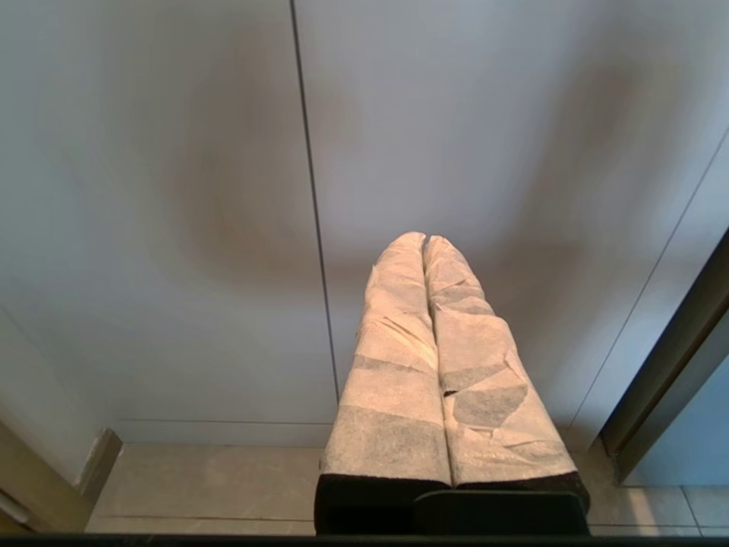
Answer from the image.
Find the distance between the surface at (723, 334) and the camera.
About 0.699 m.
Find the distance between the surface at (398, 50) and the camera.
About 0.484 m.
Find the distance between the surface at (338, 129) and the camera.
About 0.546 m.
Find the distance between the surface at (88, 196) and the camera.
About 0.610 m.
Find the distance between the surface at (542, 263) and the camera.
About 0.682 m.
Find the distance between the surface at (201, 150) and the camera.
About 0.566 m.
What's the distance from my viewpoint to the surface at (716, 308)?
About 0.706 m.
